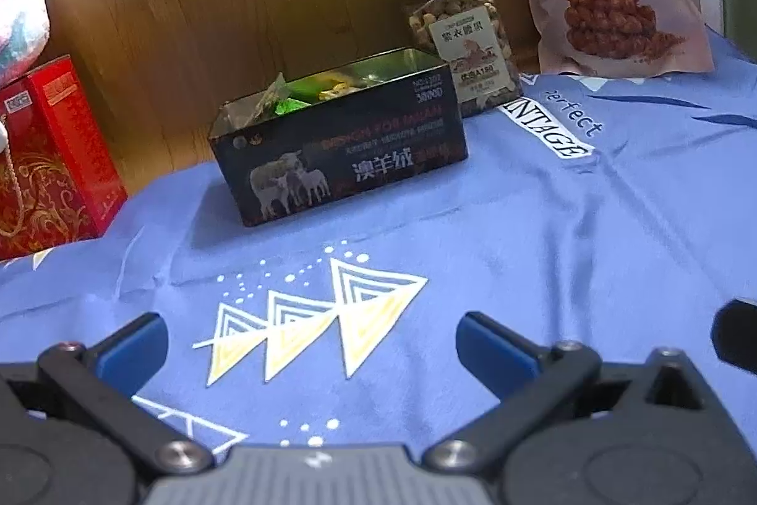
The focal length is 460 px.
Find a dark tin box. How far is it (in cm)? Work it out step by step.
Position in the image: (343, 150)
Endpoints: (221, 170), (455, 95)
Size in the image = sqrt((455 - 221)^2 + (170 - 95)^2) = 246 px
Real size ≈ 20.2 cm
Depth = focal length * real size / size in the image = 460 * 20.2 / 246 = 37.8 cm
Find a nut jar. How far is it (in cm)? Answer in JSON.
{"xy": [461, 31], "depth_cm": 42.3}
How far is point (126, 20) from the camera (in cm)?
48.7
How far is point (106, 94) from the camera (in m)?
0.53
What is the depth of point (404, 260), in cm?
29.3
